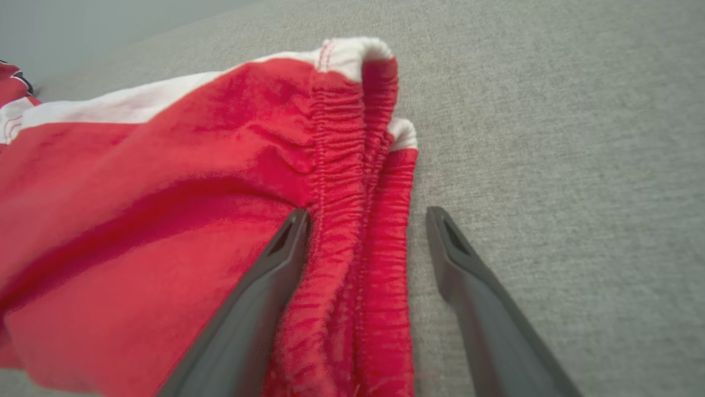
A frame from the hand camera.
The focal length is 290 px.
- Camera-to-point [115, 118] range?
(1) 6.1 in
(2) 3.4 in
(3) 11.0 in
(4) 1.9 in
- (1)
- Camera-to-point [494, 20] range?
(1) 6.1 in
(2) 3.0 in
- (1)
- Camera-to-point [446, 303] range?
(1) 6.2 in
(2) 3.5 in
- (2)
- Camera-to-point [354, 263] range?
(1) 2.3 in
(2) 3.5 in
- (2)
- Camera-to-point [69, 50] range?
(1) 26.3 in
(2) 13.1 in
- (1)
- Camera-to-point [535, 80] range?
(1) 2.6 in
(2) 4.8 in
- (2)
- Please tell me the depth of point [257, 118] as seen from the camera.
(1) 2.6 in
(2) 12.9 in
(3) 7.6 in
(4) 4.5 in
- (4)
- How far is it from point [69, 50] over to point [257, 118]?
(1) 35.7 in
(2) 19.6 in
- (1)
